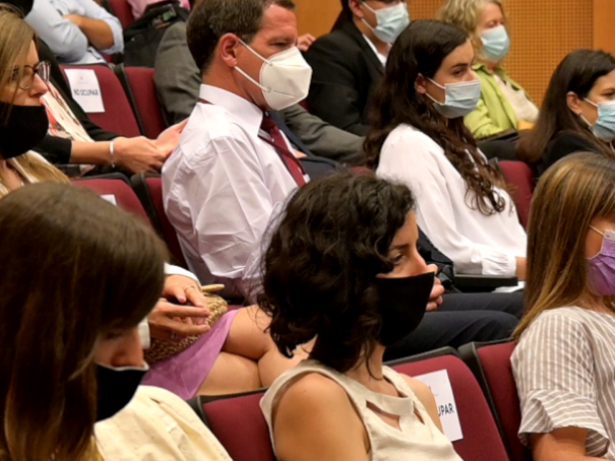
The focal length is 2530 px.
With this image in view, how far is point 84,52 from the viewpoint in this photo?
9094mm

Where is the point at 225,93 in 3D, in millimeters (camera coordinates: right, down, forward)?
(-196, -326, 6037)

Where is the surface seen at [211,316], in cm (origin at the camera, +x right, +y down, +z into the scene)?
(-17, 15, 449)

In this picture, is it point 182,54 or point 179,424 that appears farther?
point 182,54

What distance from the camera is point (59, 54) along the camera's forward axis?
891 centimetres

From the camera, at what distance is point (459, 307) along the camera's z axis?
6.24 m

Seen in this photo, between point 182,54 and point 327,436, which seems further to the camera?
point 182,54

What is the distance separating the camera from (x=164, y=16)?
9585mm

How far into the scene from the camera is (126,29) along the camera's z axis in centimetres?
998

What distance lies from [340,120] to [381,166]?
6.62 feet

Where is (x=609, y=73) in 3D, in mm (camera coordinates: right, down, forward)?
(1007, -524, 8424)

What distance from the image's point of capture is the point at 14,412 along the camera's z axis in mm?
2549

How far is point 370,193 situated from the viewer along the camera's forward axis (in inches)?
146

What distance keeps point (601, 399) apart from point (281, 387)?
3.82 feet

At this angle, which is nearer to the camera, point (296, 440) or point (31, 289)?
point (31, 289)

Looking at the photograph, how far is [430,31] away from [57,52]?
1.96 metres

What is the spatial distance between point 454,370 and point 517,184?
11.9ft

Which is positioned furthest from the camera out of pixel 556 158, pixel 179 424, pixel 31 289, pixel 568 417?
pixel 556 158

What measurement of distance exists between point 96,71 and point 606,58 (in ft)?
5.84

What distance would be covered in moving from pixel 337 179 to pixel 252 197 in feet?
6.31

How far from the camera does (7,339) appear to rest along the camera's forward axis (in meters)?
2.51

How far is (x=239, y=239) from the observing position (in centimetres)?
564

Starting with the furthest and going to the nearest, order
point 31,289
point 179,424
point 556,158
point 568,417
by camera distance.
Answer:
point 556,158 > point 568,417 > point 179,424 > point 31,289
